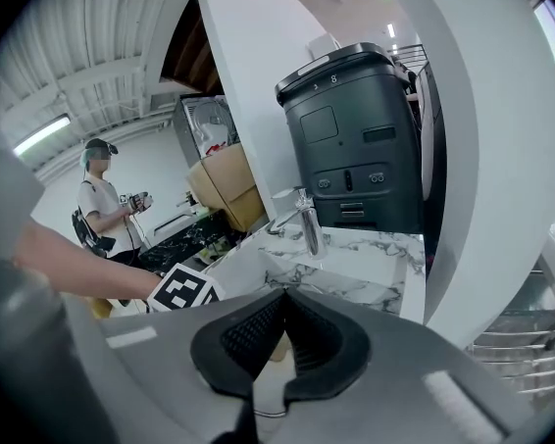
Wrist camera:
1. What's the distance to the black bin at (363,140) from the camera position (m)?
About 0.447 m
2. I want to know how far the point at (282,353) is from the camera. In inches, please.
About 10.5 in
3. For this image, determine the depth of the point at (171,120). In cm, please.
About 225.7 cm
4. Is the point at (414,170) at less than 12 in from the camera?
Nope
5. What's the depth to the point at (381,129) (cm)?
About 39.2 cm
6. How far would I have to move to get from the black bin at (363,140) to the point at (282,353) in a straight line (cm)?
About 68.8 cm
